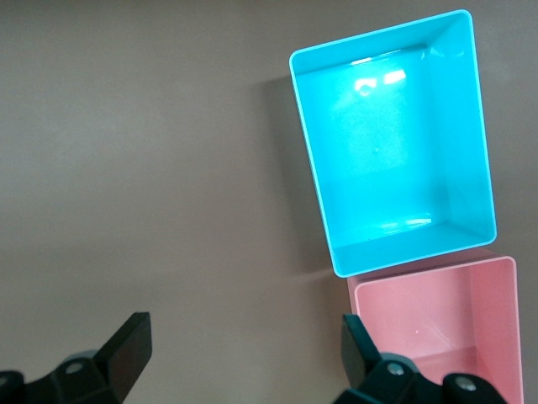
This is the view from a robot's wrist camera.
[INFO] the blue bin @ [389, 103] span across: 248 mm
[INFO] the pink bin @ [443, 311] camera depth: 590 mm
[INFO] spatial distance the pink bin @ [443, 311] to the blue bin @ [389, 103]: 386 mm
